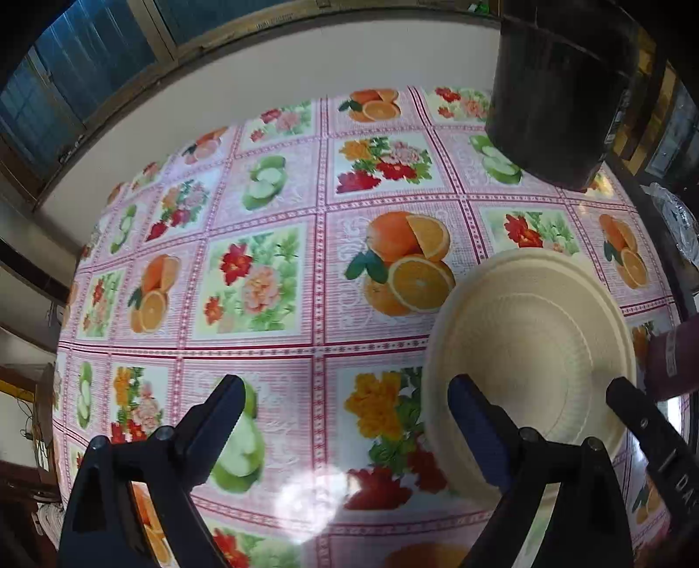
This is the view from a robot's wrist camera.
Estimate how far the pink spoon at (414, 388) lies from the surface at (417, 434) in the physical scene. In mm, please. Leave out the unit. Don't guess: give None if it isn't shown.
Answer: None
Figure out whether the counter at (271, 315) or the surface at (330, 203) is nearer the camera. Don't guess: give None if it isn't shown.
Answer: counter at (271, 315)
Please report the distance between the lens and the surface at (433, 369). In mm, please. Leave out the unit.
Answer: 110
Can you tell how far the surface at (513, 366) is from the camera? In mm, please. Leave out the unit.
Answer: 145
